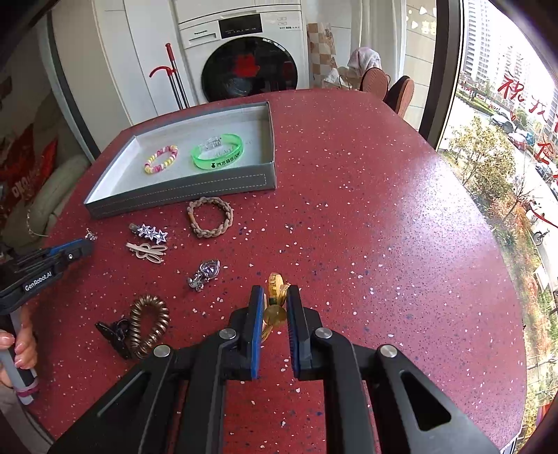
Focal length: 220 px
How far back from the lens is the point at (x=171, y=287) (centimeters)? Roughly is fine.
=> The point at (x=171, y=287) sits about 18 cm away.
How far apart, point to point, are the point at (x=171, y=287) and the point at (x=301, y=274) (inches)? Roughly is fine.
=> Just about 5 in.
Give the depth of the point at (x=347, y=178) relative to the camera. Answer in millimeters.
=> Approximately 241 mm.
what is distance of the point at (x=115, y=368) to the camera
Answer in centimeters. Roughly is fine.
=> Roughly 13 cm from the viewpoint.
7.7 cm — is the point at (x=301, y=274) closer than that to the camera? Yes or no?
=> no
